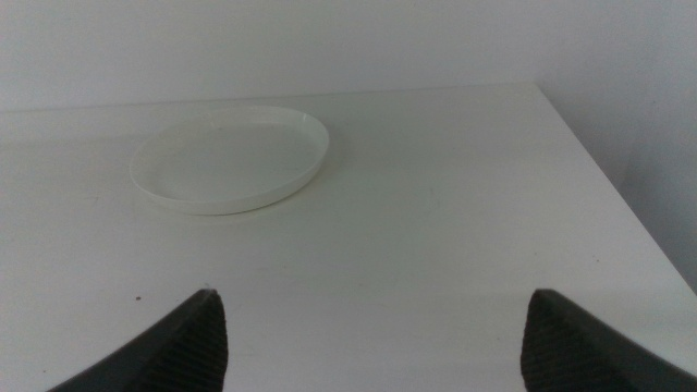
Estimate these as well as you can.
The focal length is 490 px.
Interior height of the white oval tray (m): 0.016
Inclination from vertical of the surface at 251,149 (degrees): 90
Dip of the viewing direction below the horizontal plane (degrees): 34
